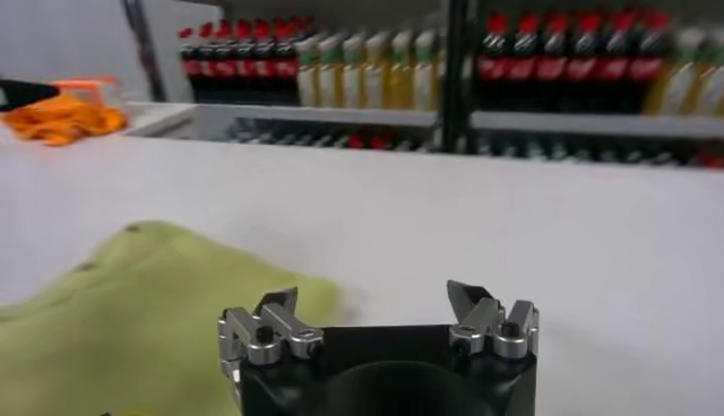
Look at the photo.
Query: Report the depth value at point 287,49. Reply in plain English.
Result: Measured from the camera, point 287,49 is 45.0 inches away.
Query: Report the depth value at point 338,61. Reply in plain English.
Result: Measured from the camera, point 338,61 is 44.8 inches away.
Query: Report the depth value at point 170,306. Reply in plain English.
Result: Measured from the camera, point 170,306 is 12.6 inches away.
Query: Report the depth value at point 315,27. Reply in plain English.
Result: Measured from the camera, point 315,27 is 51.7 inches away.
